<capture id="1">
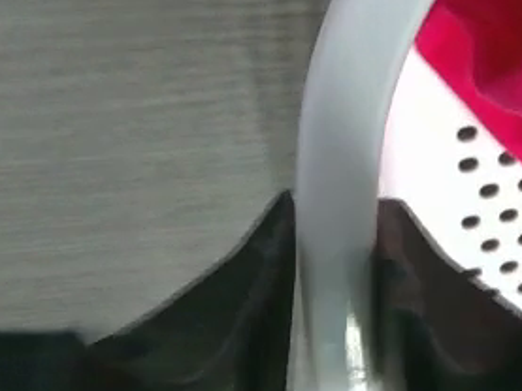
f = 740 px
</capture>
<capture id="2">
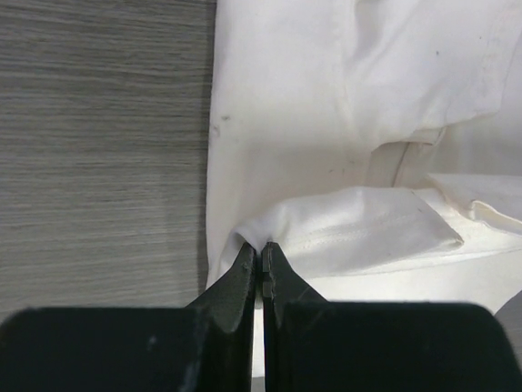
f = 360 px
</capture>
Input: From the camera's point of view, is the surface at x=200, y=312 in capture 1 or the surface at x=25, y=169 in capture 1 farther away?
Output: Farther: the surface at x=25, y=169 in capture 1
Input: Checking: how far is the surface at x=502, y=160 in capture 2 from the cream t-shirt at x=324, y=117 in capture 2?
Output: Roughly 0.152 metres.
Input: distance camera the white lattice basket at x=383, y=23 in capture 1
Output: 0.107 metres.
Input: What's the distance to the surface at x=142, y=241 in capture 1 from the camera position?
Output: I'd say 0.224 metres.
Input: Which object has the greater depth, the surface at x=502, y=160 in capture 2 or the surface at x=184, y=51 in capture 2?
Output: The surface at x=502, y=160 in capture 2, I'd say.
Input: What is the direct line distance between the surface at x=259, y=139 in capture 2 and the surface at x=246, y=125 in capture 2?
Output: Just about 0.012 metres.
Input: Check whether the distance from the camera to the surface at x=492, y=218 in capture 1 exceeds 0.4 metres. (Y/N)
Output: N
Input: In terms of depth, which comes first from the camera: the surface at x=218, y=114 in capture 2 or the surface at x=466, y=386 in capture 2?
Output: The surface at x=466, y=386 in capture 2 is the nearer one.
